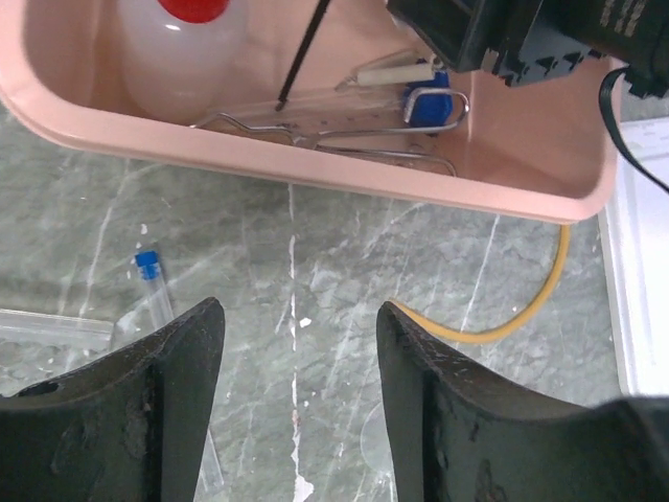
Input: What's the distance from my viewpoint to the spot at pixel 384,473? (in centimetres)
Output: 35.8
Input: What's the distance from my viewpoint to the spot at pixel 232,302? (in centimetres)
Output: 30.9
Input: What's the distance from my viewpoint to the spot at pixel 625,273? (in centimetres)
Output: 45.6
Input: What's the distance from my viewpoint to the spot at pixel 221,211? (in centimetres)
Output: 30.6
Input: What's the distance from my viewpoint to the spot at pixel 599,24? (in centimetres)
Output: 16.4
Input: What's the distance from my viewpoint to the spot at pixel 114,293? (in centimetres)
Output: 27.9
